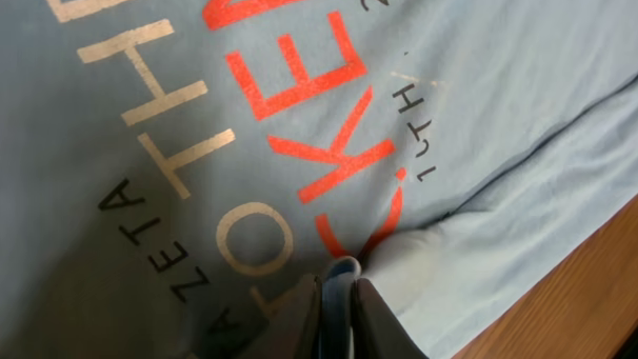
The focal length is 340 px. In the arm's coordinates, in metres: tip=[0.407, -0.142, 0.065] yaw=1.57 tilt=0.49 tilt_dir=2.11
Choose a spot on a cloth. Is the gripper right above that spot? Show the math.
Cloth: pixel (227, 146)
Where the gripper would land: (272, 212)
Gap right in the picture ≈ -0.019 m
Gap up in the picture ≈ 0.032 m
Picture right, in the arm's axes = (cos(yaw), sin(yaw)) = (cos(1.57), sin(1.57)) = (0.001, 1.000)
Picture up, in the arm's axes = (-sin(yaw), cos(yaw)) = (-1.000, 0.001)
Move = gap right × picture right + gap up × picture up = -0.019 × (0.001, 1.000) + 0.032 × (-1.000, 0.001) = (-0.032, -0.019) m
Target = tip + move = (0.407, -0.142) + (-0.032, -0.019) = (0.375, -0.161) m
Distance to move = √((-0.032)² + (-0.019)²) = 0.037 m
Lined up (within 0.02 m)? 0.037 ≥ 0.02, so no
